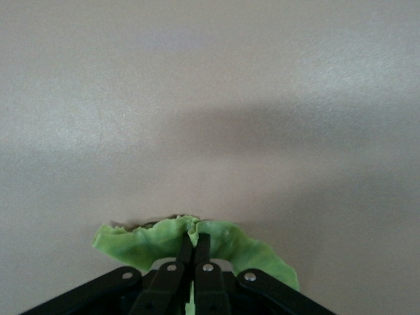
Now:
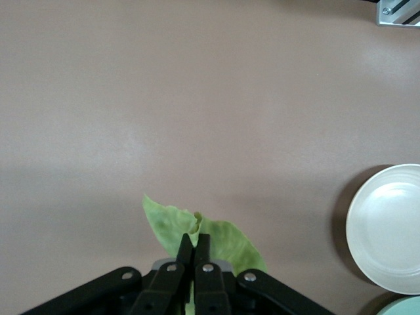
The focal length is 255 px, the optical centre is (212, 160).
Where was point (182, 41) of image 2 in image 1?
out of view
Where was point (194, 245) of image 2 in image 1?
on the gripper
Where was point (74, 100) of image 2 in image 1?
out of view
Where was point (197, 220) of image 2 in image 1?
moved
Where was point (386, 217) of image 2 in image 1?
out of view
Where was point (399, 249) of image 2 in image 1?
out of view
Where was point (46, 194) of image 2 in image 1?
out of view
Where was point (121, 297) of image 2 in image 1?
on the gripper
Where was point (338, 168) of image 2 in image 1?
out of view
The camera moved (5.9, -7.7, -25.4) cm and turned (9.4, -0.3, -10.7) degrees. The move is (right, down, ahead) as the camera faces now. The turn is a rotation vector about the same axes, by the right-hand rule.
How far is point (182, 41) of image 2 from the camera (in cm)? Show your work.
Match in image 1: out of view, so can't triangulate
Depth ≈ 41.1 cm
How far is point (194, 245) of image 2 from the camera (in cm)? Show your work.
Match in image 1: it moves with the camera, so can't triangulate
Depth ≈ 14.5 cm
